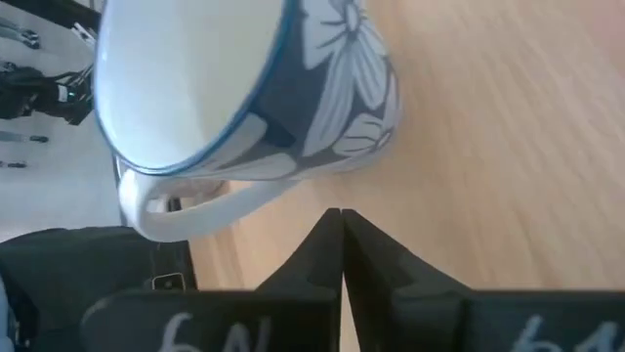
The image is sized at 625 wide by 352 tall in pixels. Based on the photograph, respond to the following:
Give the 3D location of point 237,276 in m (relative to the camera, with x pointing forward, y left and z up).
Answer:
(0.410, 0.095, -0.129)

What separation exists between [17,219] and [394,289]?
11.542ft

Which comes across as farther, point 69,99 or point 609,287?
point 69,99

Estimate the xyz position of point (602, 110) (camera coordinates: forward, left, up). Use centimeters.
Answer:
(11.9, -10.9, 2.5)

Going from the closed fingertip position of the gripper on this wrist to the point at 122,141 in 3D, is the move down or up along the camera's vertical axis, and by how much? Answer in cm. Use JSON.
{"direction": "up", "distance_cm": 2.8}

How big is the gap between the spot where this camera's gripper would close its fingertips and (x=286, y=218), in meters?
0.271

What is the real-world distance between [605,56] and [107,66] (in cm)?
17.6

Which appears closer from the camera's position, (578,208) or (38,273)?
(578,208)

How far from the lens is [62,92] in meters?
0.648

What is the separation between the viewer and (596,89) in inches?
4.73

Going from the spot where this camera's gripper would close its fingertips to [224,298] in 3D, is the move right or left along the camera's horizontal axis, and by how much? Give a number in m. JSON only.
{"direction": "left", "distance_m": 0.020}

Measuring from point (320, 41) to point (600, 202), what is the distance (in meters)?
0.117

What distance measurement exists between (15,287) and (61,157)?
2712mm

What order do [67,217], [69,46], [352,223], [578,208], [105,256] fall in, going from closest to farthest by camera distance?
[352,223]
[578,208]
[105,256]
[67,217]
[69,46]

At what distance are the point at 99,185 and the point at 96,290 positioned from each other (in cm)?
230.7

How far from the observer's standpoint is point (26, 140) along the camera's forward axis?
277.3cm

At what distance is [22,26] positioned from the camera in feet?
10.476

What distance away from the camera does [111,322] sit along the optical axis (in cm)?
3.6

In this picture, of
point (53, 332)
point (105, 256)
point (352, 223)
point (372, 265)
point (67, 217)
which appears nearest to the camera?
point (372, 265)

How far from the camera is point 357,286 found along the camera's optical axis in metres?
0.081

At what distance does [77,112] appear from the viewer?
67.7 cm

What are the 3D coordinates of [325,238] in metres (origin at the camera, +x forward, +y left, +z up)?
(0.083, -0.004, -0.016)

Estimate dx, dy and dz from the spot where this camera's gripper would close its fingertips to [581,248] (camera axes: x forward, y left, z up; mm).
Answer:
(7, -88, -8)

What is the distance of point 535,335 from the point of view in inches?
1.46

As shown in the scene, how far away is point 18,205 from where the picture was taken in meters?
2.617

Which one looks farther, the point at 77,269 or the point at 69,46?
the point at 69,46

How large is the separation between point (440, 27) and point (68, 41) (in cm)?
359.3
